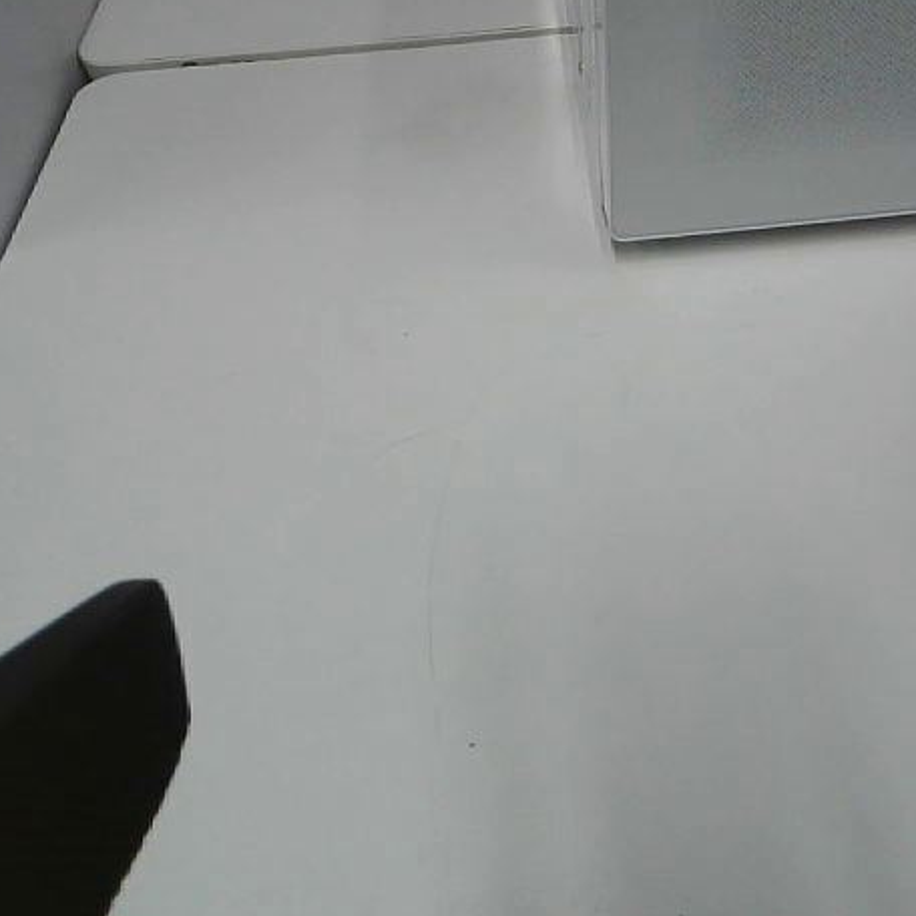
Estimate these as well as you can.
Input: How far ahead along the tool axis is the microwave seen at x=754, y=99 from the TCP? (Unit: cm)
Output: 39 cm
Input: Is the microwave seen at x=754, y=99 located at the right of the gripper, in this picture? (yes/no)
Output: yes
